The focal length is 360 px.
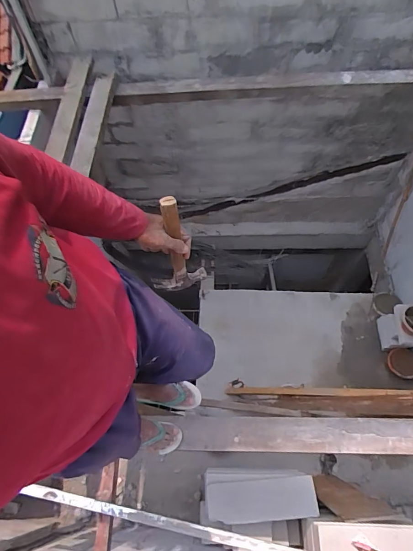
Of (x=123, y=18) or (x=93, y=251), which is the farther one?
(x=123, y=18)

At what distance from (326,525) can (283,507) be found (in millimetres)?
225

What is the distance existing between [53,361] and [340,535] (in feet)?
6.689

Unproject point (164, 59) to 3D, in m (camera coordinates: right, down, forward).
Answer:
(-0.291, -1.488, 2.507)

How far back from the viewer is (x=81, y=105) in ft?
7.097

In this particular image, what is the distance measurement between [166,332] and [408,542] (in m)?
1.760

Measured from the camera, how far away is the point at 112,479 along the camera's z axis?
136.2 centimetres

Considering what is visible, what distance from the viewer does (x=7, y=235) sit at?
242 millimetres

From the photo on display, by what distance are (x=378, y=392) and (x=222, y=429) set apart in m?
0.987

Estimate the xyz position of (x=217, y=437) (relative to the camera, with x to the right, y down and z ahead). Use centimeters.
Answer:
(4.0, 60.2, 135.1)

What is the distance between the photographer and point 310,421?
4.439 ft

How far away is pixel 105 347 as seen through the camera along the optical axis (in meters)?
0.400

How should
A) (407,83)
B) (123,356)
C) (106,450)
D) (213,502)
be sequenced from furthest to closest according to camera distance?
(407,83)
(213,502)
(106,450)
(123,356)

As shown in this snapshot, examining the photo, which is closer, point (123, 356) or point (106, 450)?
point (123, 356)

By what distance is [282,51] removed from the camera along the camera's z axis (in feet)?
8.178

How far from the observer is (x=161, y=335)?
0.733 metres

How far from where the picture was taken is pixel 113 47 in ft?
8.009

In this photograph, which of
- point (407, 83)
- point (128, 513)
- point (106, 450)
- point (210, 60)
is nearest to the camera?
point (106, 450)

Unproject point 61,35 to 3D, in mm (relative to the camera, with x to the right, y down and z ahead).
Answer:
(-942, -1555, 2366)

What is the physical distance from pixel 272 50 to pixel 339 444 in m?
2.451

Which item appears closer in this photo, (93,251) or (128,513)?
(93,251)

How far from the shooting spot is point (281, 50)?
2.493 meters

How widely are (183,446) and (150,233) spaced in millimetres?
974
